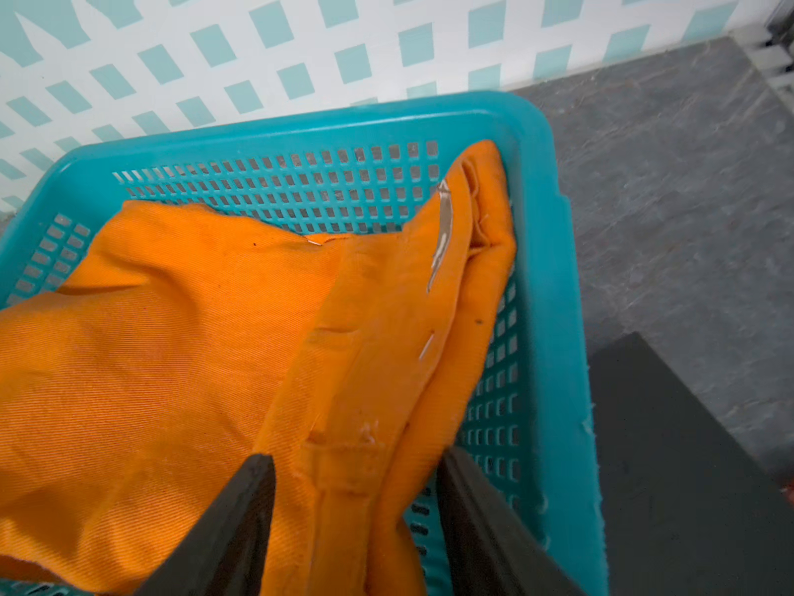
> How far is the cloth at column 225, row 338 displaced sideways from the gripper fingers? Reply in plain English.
Something like 3.6 inches to the left.
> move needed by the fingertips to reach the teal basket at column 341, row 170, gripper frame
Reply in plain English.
0.4 inches to the left, 2.3 inches up and 6.2 inches forward.
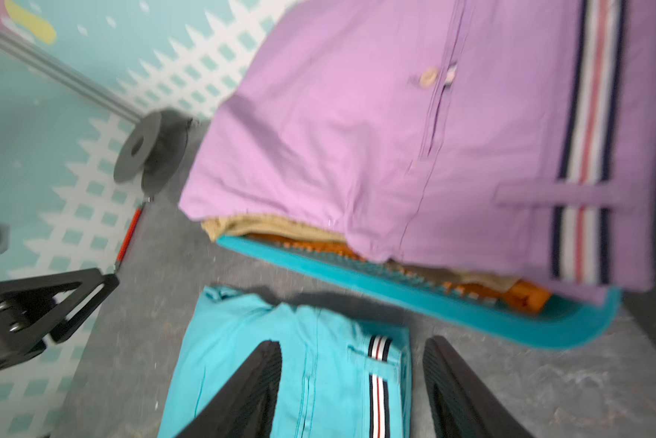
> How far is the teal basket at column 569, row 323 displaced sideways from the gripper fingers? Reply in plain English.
Something like 4.4 inches to the right.
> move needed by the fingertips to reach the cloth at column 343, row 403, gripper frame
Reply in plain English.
0.4 inches to the left, 6.7 inches down and 3.2 inches forward.
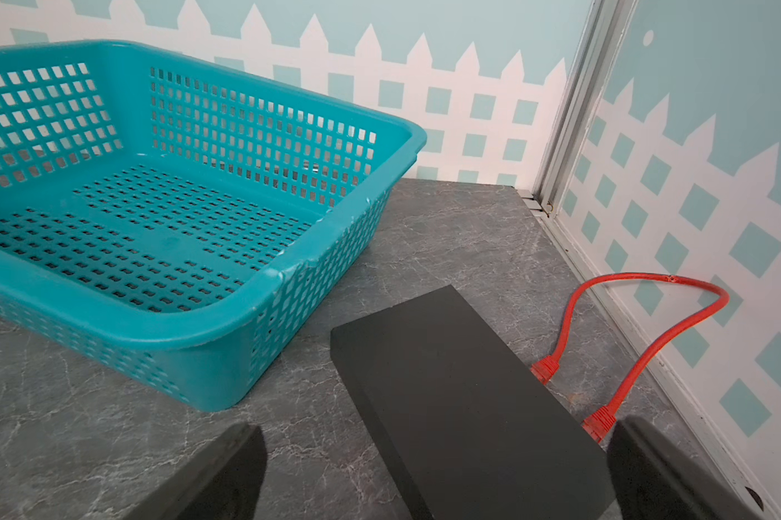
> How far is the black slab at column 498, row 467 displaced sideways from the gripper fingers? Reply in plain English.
Something like 1.2 inches to the right.
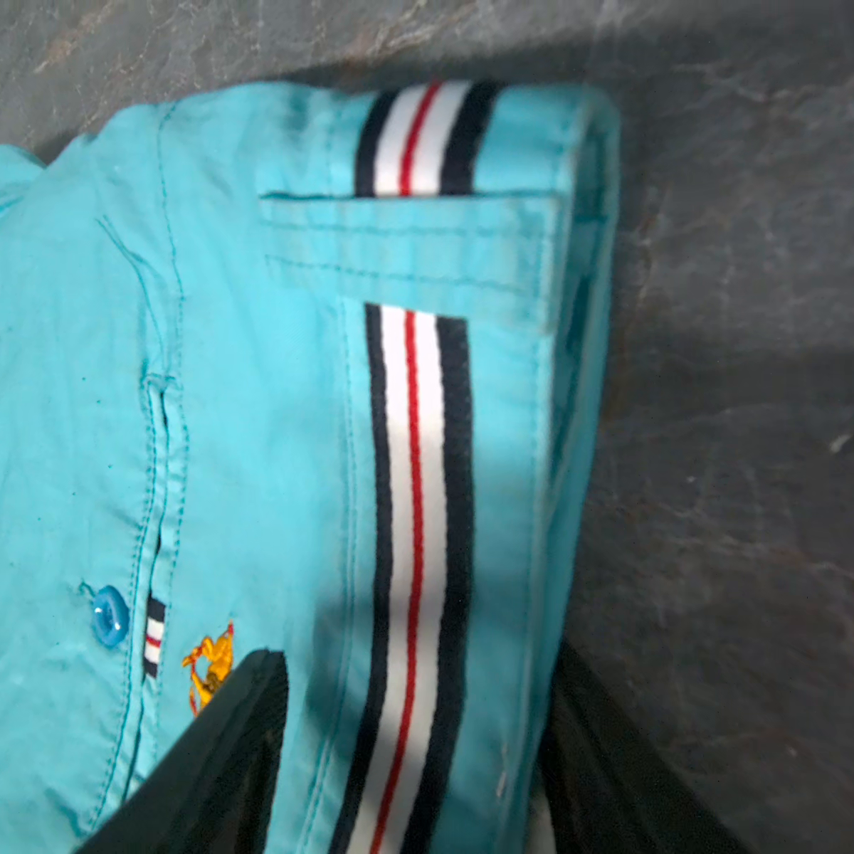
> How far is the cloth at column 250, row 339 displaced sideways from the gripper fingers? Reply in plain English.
Something like 1.4 inches to the left.
